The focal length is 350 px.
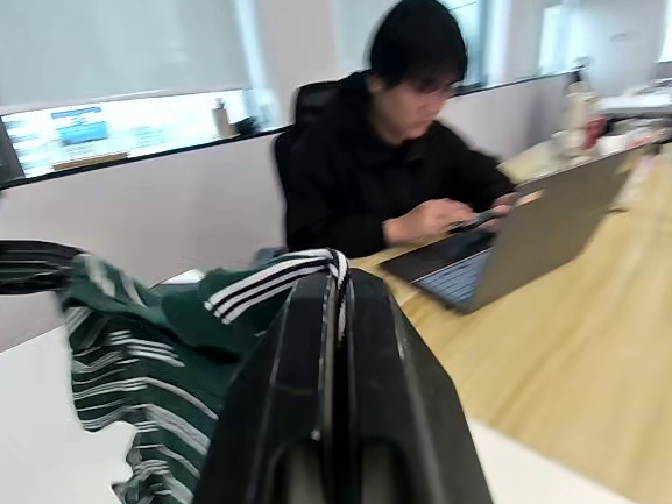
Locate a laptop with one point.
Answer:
(513, 233)

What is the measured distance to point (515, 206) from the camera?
495 millimetres

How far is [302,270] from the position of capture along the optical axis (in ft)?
0.320

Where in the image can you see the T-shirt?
(129, 373)

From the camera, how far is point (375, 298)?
0.251 ft

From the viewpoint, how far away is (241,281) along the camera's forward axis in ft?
0.340

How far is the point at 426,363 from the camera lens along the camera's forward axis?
64mm

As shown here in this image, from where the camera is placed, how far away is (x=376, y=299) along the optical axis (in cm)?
7.6
